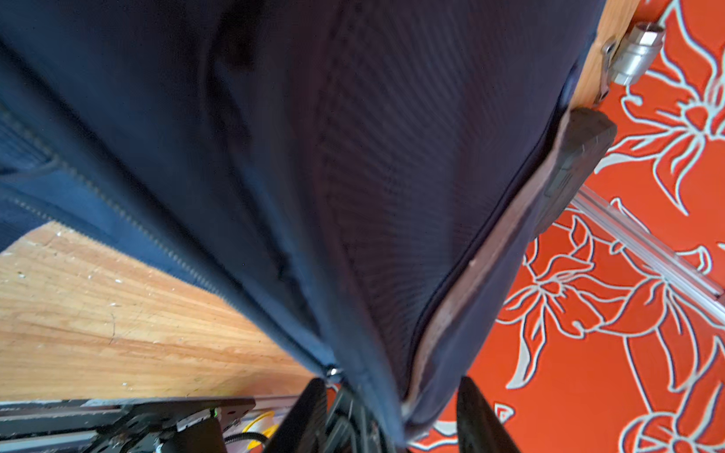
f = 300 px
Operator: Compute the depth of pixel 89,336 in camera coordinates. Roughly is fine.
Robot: The z-distance from the camera to pixel 89,336 is 23 cm.
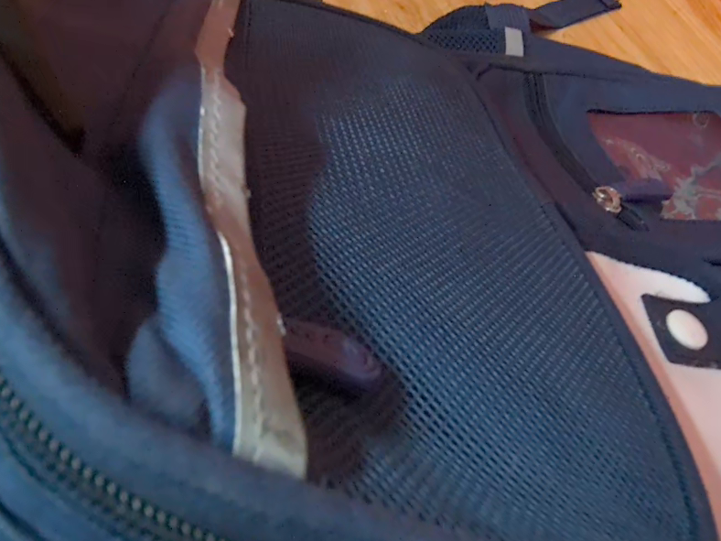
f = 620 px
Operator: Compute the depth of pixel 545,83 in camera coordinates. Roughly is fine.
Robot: The z-distance from the camera to pixel 545,83 is 31 cm.
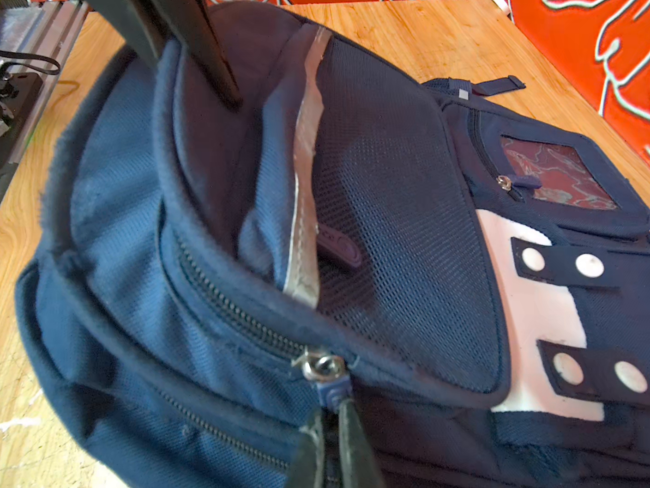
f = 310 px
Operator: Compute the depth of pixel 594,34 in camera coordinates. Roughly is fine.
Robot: The z-distance from the camera to pixel 594,34 is 44 cm.
